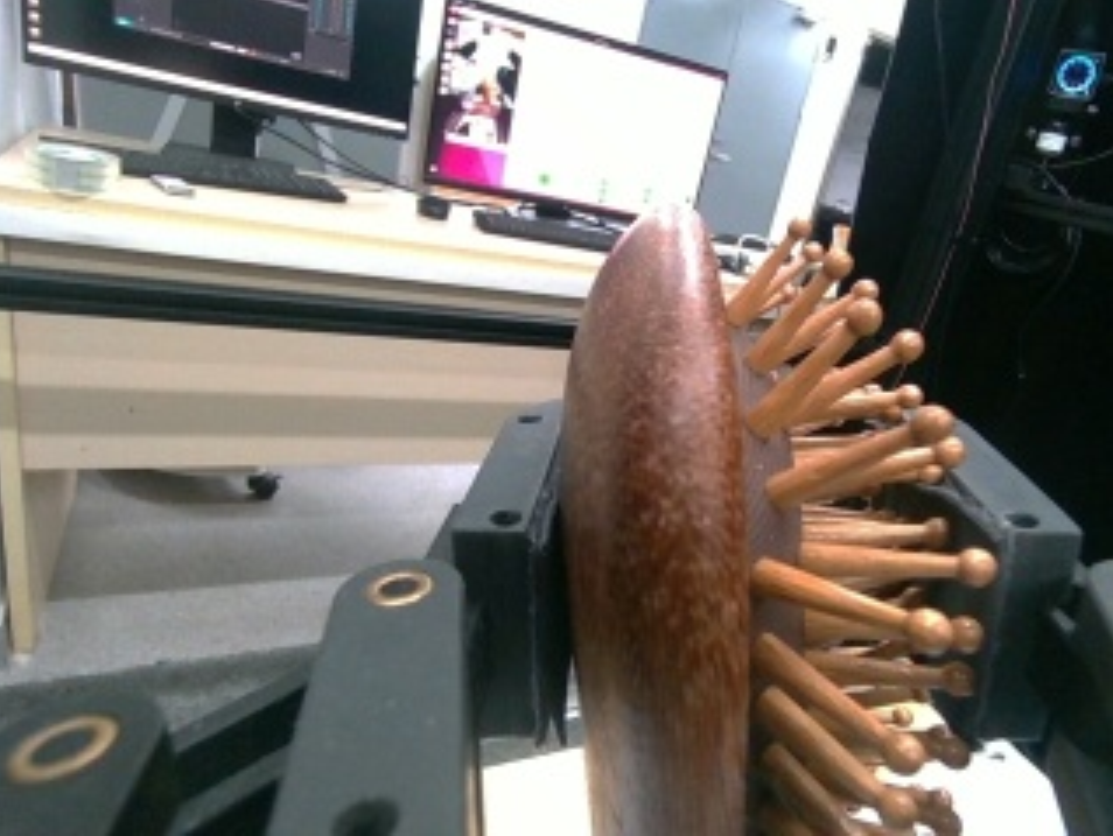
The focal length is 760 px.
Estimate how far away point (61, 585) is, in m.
1.33
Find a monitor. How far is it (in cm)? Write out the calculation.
Pixel: (572, 113)
Edge pixels: (435, 88), (708, 147)
Size in the image = √((708 - 435)² + (147 - 88)²) = 279 px
Physical size ≈ 60.1 cm
Depth = focal length · physical size / size in the image = 760 · 60.1 / 279 = 163.7 cm
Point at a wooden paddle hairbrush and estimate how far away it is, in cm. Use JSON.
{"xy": [694, 529], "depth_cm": 7.0}
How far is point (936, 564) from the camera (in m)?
0.08
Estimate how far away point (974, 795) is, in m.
0.51
